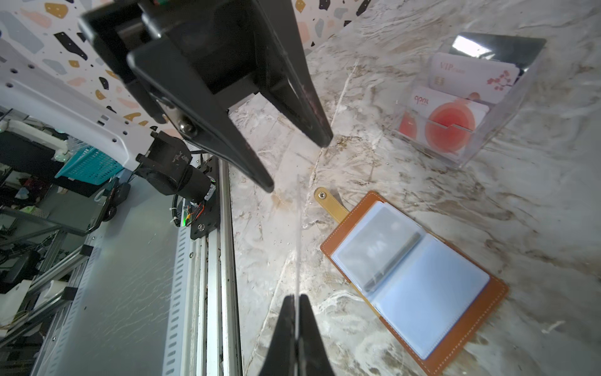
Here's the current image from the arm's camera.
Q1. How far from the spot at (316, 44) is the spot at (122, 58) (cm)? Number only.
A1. 62.8

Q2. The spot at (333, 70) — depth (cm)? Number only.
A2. 47.4

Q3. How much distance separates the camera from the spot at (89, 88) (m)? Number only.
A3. 0.558

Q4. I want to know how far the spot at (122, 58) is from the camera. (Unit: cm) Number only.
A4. 10.2

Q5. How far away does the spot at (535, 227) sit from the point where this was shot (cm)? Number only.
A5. 19.9

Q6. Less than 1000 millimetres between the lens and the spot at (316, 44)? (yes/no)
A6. Yes.

